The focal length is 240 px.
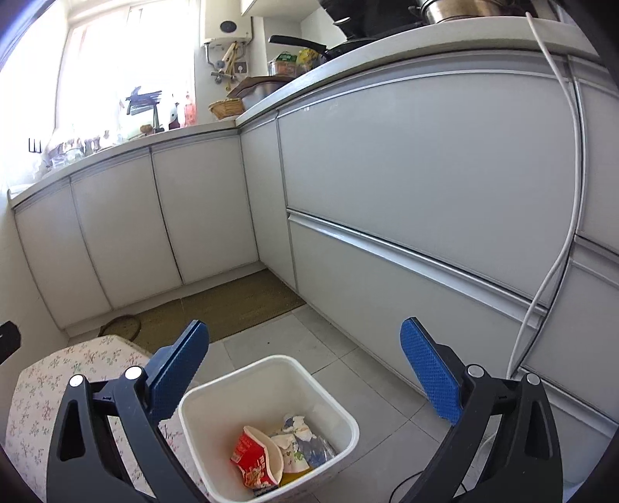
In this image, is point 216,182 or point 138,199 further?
point 216,182

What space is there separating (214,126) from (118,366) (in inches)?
36.68

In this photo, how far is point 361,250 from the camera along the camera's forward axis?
1.662 ft

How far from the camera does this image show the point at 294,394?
0.406 metres

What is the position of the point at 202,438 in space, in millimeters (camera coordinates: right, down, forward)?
(-170, 303, 284)

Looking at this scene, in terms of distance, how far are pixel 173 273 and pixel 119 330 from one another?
40.4 cm

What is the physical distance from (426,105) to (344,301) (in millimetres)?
505

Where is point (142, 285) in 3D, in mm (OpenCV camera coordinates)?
(-742, 134, 906)

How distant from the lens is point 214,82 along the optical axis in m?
1.190

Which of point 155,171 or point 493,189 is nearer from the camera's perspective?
point 493,189

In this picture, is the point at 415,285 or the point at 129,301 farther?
the point at 129,301

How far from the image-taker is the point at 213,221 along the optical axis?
101.0 centimetres

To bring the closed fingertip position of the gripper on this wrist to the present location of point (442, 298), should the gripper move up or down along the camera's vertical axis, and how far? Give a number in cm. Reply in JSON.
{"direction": "down", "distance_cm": 3.5}

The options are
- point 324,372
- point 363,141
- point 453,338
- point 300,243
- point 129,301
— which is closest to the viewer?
point 453,338

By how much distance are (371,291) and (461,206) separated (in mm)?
289

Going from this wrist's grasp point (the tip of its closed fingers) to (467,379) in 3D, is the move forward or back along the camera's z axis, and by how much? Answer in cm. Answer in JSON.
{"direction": "back", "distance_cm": 7.1}

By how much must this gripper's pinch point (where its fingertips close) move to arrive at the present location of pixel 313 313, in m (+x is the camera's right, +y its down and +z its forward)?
(0.033, 0.184, 0.777)

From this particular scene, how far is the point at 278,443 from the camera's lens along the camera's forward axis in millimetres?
354

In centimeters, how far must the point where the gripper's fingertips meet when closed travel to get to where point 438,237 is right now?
29.8

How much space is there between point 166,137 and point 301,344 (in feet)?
3.121

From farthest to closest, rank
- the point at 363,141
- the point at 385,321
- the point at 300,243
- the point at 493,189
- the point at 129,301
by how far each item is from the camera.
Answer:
the point at 129,301 → the point at 300,243 → the point at 385,321 → the point at 363,141 → the point at 493,189

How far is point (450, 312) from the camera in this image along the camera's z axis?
0.341 m

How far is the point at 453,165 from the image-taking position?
0.884ft

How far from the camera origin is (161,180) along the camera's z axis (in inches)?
32.49

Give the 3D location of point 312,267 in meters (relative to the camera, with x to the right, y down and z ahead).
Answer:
(0.023, 0.035, 0.729)

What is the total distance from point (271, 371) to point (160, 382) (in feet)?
1.195

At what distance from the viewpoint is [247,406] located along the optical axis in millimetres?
378
